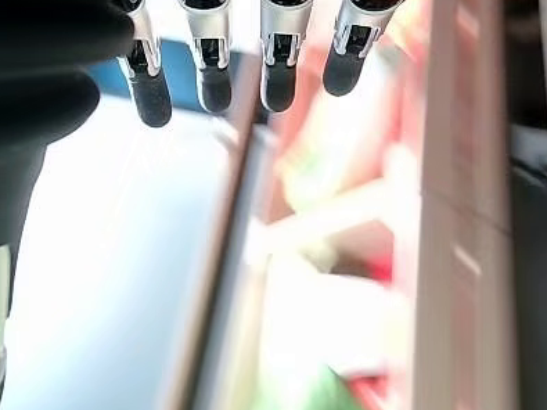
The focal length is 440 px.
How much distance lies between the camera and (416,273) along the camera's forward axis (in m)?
0.434

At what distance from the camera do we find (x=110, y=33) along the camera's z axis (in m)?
0.063

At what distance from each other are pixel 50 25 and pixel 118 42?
1.2cm

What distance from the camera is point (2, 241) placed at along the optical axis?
0.065 meters

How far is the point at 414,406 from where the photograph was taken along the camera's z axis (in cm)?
38.8

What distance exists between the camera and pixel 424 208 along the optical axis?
46.8 centimetres

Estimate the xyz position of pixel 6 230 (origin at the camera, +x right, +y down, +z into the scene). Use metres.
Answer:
(-0.040, 0.004, 0.064)

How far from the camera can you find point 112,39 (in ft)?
0.210

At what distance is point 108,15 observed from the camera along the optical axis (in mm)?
62

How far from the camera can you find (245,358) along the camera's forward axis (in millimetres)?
714

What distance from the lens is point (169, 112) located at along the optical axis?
6.89 inches

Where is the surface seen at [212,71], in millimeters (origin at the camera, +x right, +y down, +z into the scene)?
(-24, -51, 169)

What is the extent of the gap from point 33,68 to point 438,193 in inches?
18.79

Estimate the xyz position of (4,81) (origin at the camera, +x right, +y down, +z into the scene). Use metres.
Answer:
(-0.033, -0.015, 0.054)
